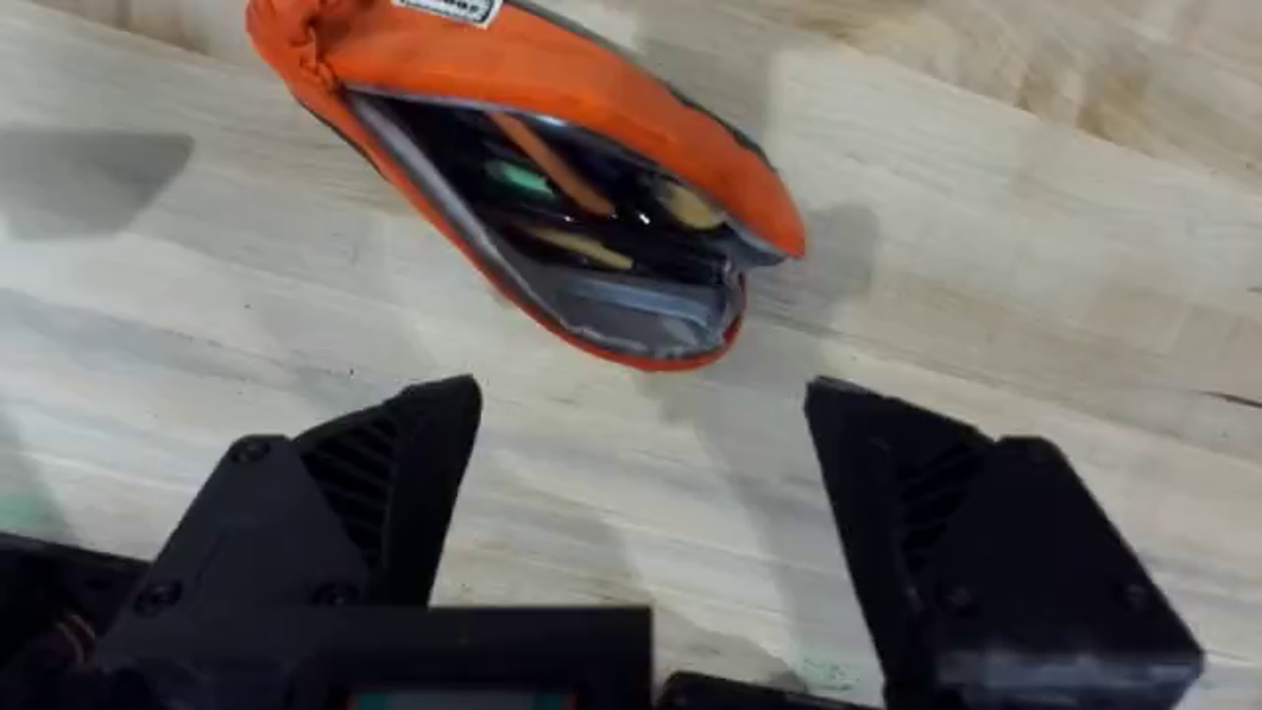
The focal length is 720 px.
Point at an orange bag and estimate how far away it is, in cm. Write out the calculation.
Pixel: (606, 198)
Endpoints: (444, 231), (597, 40)
Size in the image = √((597 − 444)² + (231 − 40)²) = 245 px
Real size ≈ 9.6 cm
Distance = focal length × real size / size in the image = 720 × 9.6 / 245 = 28.2 cm
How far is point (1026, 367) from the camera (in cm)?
39.5
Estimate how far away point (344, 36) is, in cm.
24.5
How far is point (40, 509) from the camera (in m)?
0.402
